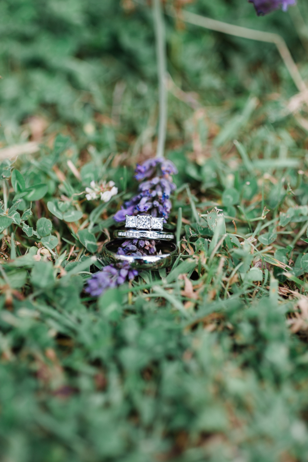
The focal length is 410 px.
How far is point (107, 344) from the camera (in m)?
0.102
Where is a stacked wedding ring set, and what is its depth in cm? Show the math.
Pixel: (147, 234)
Edge pixels: (106, 243), (177, 247)
Size in the image = √((177 - 106)² + (247 - 243)²) = 71 px
Physical size ≈ 2.3 cm
Depth = focal length × physical size / size in the image = 410 × 2.3 / 71 = 13.3 cm
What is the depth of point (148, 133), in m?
0.188
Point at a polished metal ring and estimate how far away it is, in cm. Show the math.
Pixel: (142, 260)
Edge pixels: (102, 254), (176, 257)
Size in the image = √((176 - 102)² + (257 - 254)²) = 74 px
Physical size ≈ 2.3 cm
Depth = focal length × physical size / size in the image = 410 × 2.3 / 74 = 12.7 cm
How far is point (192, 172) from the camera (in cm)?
16.3
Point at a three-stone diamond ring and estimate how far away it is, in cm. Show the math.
Pixel: (144, 228)
Edge pixels: (116, 231), (173, 234)
Size in the image = √((173 - 116)² + (234 - 231)²) = 57 px
Physical size ≈ 1.9 cm
Depth = focal length × physical size / size in the image = 410 × 1.9 / 57 = 13.7 cm
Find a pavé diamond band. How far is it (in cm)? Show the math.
Pixel: (144, 235)
Edge pixels: (114, 233), (174, 236)
Size in the image = √((174 - 114)² + (236 - 233)²) = 60 px
Physical size ≈ 1.9 cm
Depth = focal length × physical size / size in the image = 410 × 1.9 / 60 = 13.0 cm
